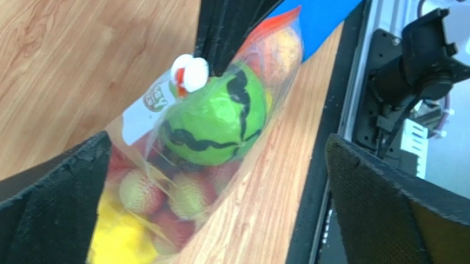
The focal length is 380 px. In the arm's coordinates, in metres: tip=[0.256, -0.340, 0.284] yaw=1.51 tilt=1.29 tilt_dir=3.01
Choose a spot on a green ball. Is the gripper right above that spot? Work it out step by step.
Green ball: pixel (210, 129)
Where the gripper would land: (148, 211)
Gap right in the picture ≈ 0.002 m
Gap up in the picture ≈ 0.012 m
Picture right, in the arm's axes = (cos(yaw), sin(yaw)) = (cos(1.51), sin(1.51)) = (0.061, 0.998)
Picture up, in the arm's axes = (-sin(yaw), cos(yaw)) = (-0.998, 0.061)
Move = gap right * picture right + gap up * picture up = 0.002 * (0.061, 0.998) + 0.012 * (-0.998, 0.061) = (-0.012, 0.003) m
Target = tip + move = (0.256, -0.340) + (-0.012, 0.003) = (0.244, -0.337) m
Length of the move = sqrt((-0.012)^2 + 0.003^2) = 0.012 m
Lined up (within 0.02 m)? 0.012 < 0.02, so yes
